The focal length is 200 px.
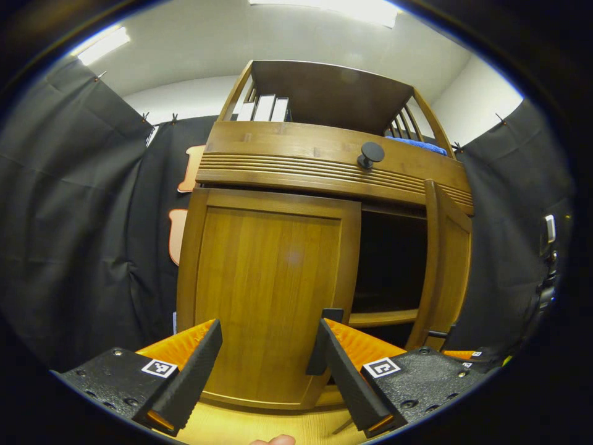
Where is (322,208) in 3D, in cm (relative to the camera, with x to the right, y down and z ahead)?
(4.1, -2.4, 30.2)

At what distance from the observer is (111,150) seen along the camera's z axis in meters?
0.580

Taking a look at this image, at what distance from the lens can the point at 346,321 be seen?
268 millimetres

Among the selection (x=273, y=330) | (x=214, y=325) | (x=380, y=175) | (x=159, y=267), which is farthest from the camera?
(x=159, y=267)

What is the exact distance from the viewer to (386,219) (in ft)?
1.139

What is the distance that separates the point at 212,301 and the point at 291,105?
2.699 ft

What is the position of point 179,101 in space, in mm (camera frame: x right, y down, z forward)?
(-918, -1163, 1125)

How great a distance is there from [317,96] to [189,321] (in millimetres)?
876

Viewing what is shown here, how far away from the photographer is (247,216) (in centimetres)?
29.6

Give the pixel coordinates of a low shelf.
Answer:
[378, 318]

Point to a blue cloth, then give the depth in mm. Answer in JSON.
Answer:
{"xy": [421, 144], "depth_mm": 368}

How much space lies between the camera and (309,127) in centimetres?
32.8

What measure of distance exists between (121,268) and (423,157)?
1.198m

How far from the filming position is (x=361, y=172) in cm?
30.9

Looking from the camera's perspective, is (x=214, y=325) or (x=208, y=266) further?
(x=208, y=266)

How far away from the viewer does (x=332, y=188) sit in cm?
30.0

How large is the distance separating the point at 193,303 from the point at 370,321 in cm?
29.0

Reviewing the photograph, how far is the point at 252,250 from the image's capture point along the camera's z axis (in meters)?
0.288

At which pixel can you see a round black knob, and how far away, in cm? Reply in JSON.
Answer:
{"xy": [370, 152], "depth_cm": 27.7}

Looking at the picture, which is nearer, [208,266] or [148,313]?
[208,266]
